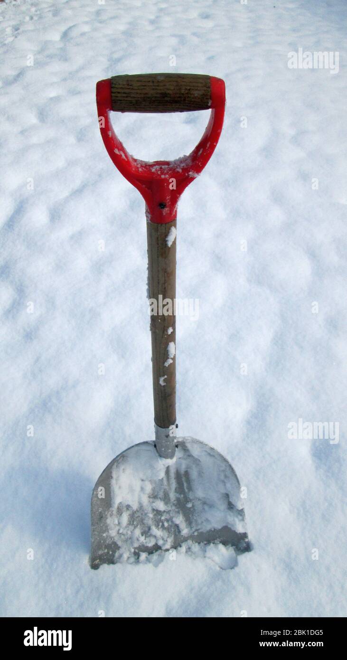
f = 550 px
The red plastic d-handle at pixel [161, 172] is approximately 128 millimeters in width.
To grasp the wooden shovel shaft at pixel [163, 319], the gripper must open about 34 millimeters.
The real-world length of the wooden cross grip at pixel [161, 93] comes to approximately 115 millimeters.
The wooden shovel shaft at pixel [163, 319] is at a depth of 786 millimeters.
The z-distance from the camera to the red plastic d-handle at pixel [161, 172] is 679 millimeters.
